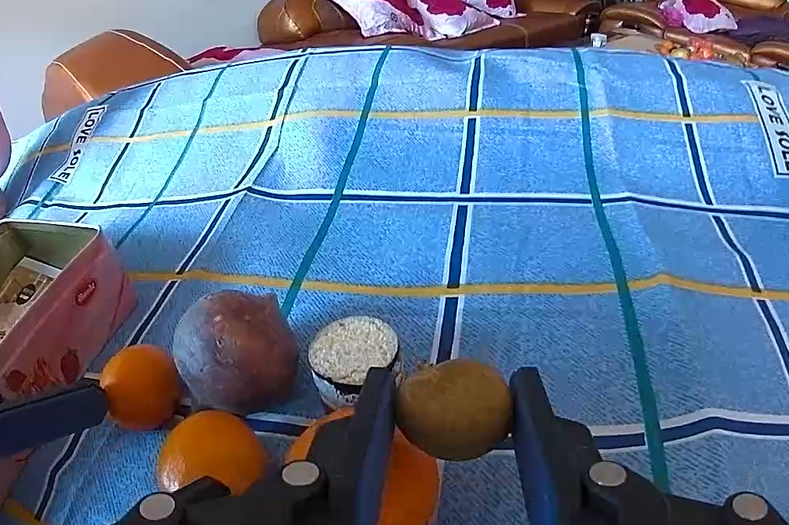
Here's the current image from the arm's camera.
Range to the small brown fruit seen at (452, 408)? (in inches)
4.1 in
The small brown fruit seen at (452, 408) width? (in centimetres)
2.7 cm
